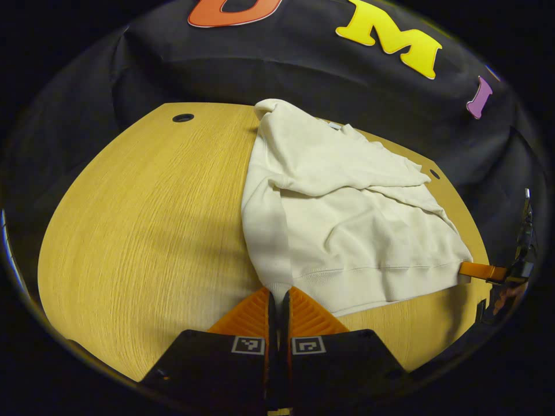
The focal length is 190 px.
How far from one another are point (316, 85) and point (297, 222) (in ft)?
1.469

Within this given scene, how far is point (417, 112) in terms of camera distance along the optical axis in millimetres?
384

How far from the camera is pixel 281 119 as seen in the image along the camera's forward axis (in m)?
0.270

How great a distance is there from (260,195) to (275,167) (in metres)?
0.070

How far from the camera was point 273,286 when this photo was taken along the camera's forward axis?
14.0 cm

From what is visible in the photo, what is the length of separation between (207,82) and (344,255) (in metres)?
0.586

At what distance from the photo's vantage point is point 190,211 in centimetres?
20.2

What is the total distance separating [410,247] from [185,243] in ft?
0.935

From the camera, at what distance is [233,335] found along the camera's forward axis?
70 mm

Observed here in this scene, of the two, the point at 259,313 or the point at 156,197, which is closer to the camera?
the point at 259,313

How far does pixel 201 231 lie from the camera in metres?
0.188

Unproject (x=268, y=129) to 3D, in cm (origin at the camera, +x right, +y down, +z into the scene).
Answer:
(-1.5, -14.1, 27.0)

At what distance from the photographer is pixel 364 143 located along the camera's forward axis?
1.222 feet

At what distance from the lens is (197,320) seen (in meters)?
0.126

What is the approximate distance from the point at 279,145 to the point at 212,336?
26.6 centimetres

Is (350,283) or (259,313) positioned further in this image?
(350,283)

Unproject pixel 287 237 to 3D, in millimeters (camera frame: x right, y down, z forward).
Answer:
(9, 33, 181)

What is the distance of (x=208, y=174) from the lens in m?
0.246

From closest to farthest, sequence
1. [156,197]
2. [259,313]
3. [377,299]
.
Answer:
[259,313] < [377,299] < [156,197]

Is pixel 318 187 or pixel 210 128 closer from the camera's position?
pixel 318 187

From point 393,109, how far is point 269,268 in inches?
23.50

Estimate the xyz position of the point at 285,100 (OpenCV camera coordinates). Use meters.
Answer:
(0.021, -0.349, 0.444)

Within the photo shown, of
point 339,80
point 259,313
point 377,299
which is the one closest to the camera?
point 259,313
